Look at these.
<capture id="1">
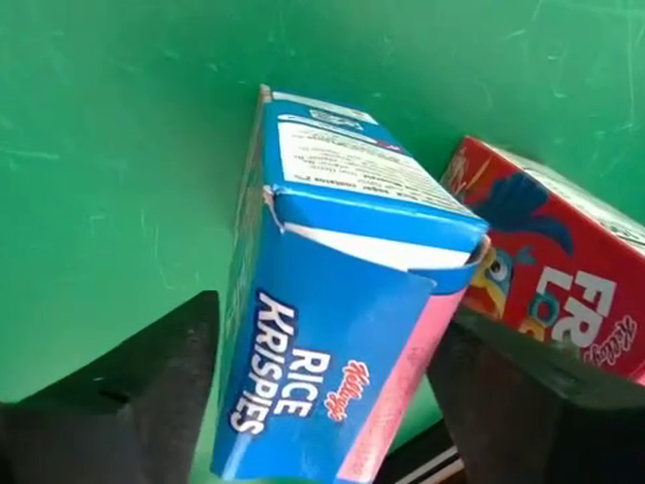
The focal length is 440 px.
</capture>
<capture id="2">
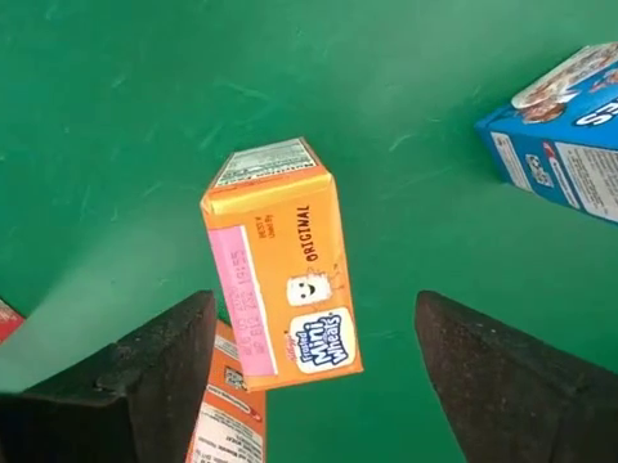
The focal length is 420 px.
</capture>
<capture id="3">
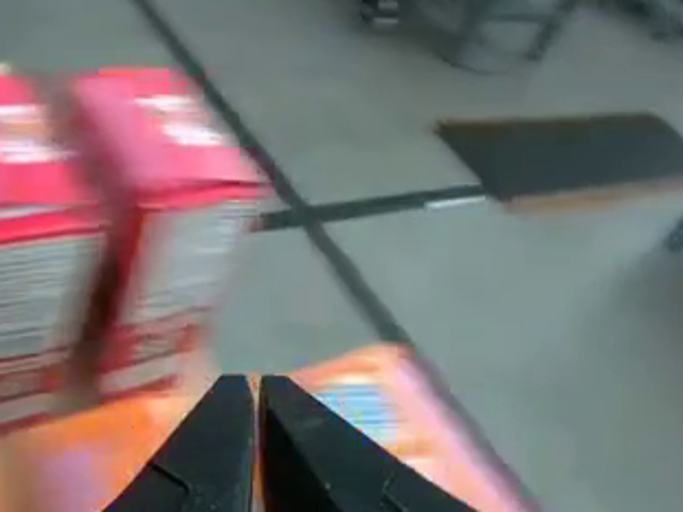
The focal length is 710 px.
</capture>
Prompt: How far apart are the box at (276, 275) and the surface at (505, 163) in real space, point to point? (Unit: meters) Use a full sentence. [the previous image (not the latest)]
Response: The box at (276, 275) and the surface at (505, 163) are 0.162 m apart.

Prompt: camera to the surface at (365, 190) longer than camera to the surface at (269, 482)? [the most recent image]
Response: Yes.

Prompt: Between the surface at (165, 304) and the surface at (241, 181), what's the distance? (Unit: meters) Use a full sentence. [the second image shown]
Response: The estimated distance from the surface at (241, 181) to the surface at (165, 304) is 0.157 m.

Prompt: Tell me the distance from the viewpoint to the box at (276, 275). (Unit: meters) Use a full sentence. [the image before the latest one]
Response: The camera sees the box at (276, 275) at a depth of 0.132 m.

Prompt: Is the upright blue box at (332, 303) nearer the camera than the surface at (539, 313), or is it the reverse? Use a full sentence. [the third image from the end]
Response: Depth-wise, of the upright blue box at (332, 303) and the surface at (539, 313), the nearer is the upright blue box at (332, 303).

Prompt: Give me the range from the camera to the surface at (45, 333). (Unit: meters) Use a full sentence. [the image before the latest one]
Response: The surface at (45, 333) has a depth from the camera of 0.264 m.

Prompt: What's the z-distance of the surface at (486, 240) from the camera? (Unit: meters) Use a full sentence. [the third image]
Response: Seen from the camera, the surface at (486, 240) lies at a depth of 2.289 m.

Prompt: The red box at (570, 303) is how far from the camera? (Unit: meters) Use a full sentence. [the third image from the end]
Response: Measured from the camera, the red box at (570, 303) is 0.121 m away.

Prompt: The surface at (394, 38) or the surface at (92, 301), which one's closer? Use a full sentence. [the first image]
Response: The nearer to the camera, of the surface at (92, 301) and the surface at (394, 38), is the surface at (394, 38).

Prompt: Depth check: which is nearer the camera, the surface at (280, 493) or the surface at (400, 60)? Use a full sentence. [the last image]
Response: Of the surface at (400, 60) and the surface at (280, 493), the one nearer the lens is the surface at (280, 493).

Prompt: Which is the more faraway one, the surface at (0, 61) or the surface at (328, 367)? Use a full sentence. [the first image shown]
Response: Comparing how far the surface at (0, 61) and the surface at (328, 367) are from the camera, the farther is the surface at (0, 61).

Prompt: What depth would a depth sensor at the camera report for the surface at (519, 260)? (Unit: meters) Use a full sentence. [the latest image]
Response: The distance from the camera to the surface at (519, 260) is 2.277 m.

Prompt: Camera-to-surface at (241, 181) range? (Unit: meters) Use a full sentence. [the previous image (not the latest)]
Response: The distance between the lens and the surface at (241, 181) is 0.140 m.

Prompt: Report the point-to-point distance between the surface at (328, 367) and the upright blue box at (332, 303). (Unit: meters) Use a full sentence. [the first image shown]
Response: The vector from the surface at (328, 367) to the upright blue box at (332, 303) has a length of 0.015 m.

